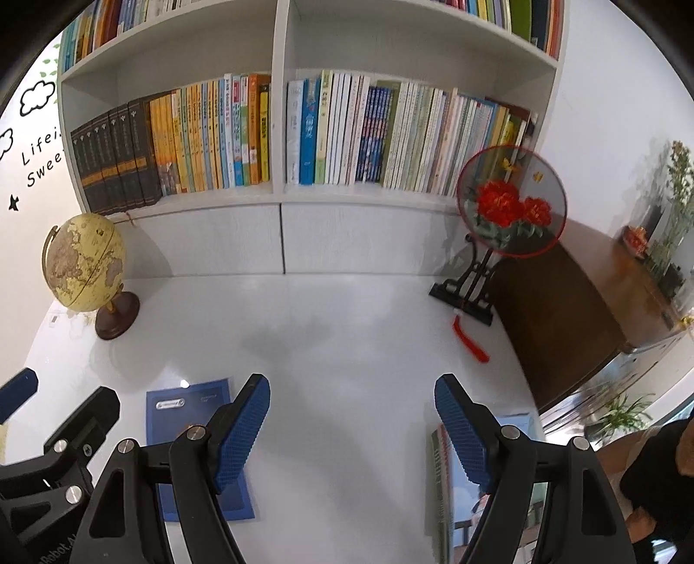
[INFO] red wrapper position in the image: not in view
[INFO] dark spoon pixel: not in this picture
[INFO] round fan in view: yes
